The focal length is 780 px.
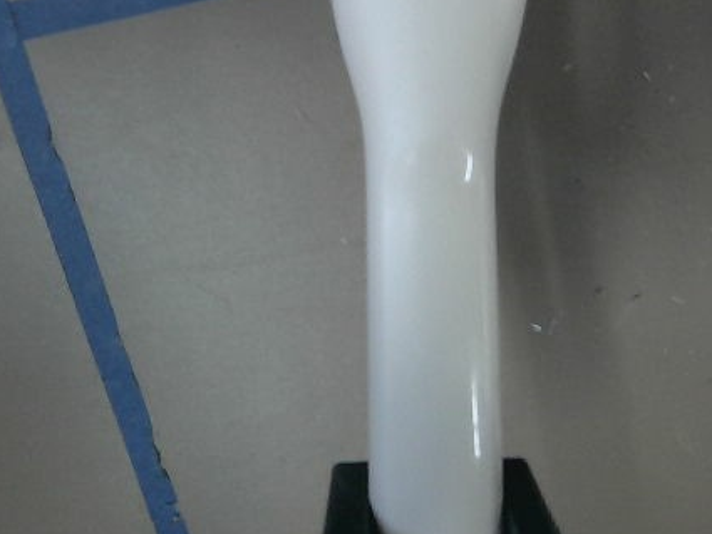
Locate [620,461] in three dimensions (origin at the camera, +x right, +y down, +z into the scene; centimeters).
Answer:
(8.2, 6.0, 24.3)

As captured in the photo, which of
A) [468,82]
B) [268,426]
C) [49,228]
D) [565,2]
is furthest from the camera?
[268,426]

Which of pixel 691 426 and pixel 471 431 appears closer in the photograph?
pixel 471 431

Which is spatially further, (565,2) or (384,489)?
(565,2)

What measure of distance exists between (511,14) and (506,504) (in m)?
0.089

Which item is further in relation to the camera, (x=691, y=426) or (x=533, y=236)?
(x=691, y=426)

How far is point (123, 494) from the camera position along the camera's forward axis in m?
0.246

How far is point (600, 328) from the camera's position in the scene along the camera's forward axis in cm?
22.7

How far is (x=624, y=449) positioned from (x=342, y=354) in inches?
3.66

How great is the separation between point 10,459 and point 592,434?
0.178 meters

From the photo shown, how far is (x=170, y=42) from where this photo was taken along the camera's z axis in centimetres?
19.6

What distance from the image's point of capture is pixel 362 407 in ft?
0.772

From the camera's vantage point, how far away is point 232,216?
8.39 inches

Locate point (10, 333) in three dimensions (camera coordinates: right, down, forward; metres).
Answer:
(-0.099, 0.019, 0.226)

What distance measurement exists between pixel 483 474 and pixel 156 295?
0.116m

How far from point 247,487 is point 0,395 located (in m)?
0.078

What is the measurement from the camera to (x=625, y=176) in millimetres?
210

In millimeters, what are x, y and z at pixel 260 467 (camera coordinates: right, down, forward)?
(-29, 62, 243)

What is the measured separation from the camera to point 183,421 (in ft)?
0.776

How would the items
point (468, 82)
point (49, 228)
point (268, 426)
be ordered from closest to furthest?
point (468, 82) < point (49, 228) < point (268, 426)

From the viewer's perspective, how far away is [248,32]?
0.640 ft

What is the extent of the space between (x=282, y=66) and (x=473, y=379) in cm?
10.1

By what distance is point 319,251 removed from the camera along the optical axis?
0.217 metres
